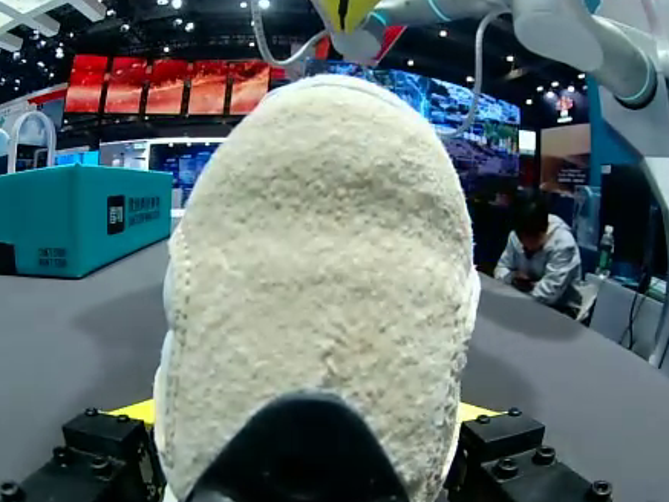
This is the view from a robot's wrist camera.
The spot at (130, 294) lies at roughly 28 cm from the camera.
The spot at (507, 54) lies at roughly 351 cm from the camera.
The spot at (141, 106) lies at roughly 404 cm from the camera.
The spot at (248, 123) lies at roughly 7 cm from the camera.
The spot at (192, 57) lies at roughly 412 cm from the camera.
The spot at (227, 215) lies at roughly 6 cm from the camera.
